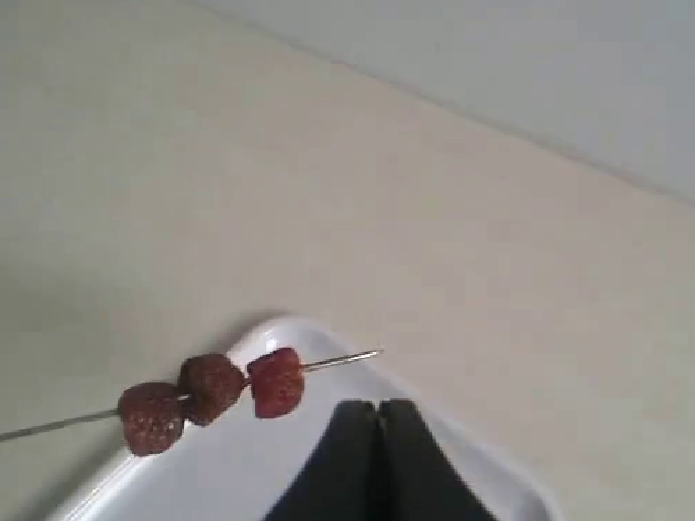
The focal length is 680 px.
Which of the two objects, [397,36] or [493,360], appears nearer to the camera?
[493,360]

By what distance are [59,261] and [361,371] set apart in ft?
0.660

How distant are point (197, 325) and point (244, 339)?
32mm

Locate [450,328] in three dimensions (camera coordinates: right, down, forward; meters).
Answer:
(0.060, 0.040, 0.400)

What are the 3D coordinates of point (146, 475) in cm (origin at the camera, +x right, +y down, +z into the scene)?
(-9.9, 10.6, 34.5)

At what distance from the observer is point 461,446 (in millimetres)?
350

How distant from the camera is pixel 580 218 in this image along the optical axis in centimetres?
45.1

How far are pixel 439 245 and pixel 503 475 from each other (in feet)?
0.504

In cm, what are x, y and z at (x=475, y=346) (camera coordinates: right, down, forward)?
(7.4, 4.9, 39.2)

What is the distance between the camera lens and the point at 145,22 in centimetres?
58.2

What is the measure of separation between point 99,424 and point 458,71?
0.323 m

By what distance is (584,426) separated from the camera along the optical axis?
36.1 cm

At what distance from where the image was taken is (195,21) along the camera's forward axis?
22.98 inches

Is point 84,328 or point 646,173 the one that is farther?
point 646,173

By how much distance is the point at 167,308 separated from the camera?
0.409 metres

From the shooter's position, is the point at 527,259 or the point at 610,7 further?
the point at 527,259

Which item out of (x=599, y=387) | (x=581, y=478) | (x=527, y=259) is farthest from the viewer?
(x=527, y=259)

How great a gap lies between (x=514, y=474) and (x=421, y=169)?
0.224 m

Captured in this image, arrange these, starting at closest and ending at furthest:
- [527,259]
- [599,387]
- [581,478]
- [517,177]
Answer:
1. [581,478]
2. [599,387]
3. [527,259]
4. [517,177]

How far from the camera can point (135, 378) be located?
0.381 meters

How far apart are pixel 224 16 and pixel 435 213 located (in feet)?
0.875

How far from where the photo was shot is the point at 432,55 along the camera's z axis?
1.595 ft

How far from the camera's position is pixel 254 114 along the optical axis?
1.686 feet
